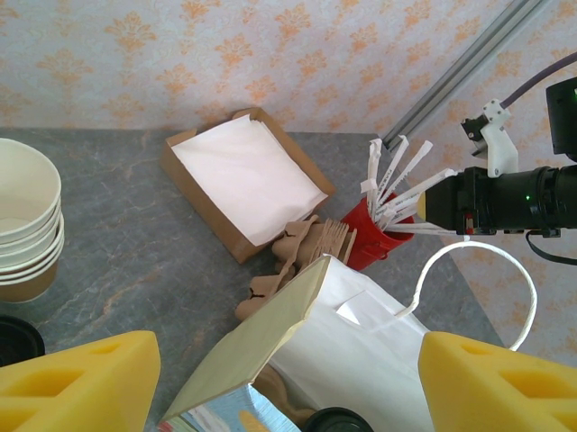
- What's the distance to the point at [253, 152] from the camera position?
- 0.606 m
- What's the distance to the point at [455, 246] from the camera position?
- 0.270 m
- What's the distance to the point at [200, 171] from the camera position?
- 0.531 m
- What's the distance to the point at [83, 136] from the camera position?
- 0.519 m
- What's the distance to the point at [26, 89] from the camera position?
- 0.450 m
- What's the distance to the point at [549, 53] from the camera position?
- 0.613 m
